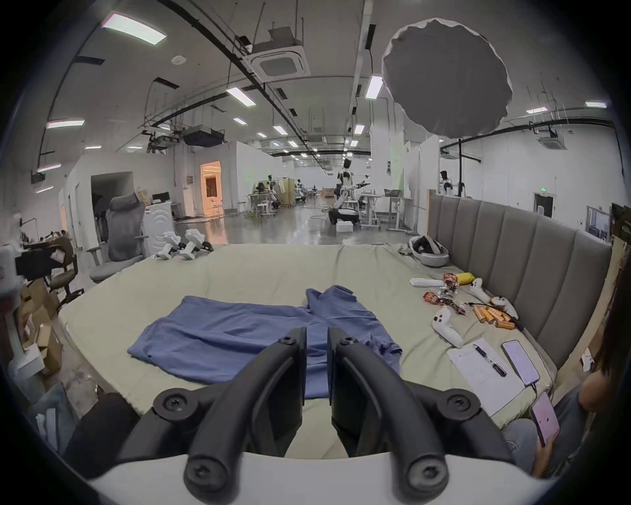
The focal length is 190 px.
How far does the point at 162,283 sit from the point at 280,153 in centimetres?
761.5

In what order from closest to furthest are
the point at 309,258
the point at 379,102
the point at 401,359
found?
the point at 401,359 < the point at 309,258 < the point at 379,102

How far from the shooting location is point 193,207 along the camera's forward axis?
260.75 inches

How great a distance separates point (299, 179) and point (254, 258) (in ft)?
22.34

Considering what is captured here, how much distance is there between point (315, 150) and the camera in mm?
6978

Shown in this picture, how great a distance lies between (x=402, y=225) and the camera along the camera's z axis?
4054mm

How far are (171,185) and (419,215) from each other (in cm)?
855.9

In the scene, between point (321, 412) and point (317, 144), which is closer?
point (321, 412)

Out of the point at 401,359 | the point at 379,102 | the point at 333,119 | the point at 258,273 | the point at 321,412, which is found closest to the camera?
the point at 321,412

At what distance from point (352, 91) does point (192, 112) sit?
6.07 meters

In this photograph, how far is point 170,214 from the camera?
7.494 ft

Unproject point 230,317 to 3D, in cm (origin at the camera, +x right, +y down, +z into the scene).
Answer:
(-25.2, 19.1, 49.6)

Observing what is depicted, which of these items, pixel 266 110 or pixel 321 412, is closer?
pixel 321 412

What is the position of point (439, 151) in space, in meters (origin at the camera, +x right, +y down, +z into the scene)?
(1.767, -1.449, 2.019)

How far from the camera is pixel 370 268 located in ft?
2.74

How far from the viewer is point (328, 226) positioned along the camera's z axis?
14.033 feet

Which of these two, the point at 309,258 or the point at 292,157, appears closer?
the point at 309,258

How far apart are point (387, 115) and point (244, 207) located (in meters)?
6.23

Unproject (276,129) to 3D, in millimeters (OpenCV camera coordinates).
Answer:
(-1591, -5061, 6462)

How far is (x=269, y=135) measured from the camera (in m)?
6.86

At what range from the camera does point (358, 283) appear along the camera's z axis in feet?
2.30

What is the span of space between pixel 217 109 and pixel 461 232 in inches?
334.36

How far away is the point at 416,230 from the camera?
11.036 feet
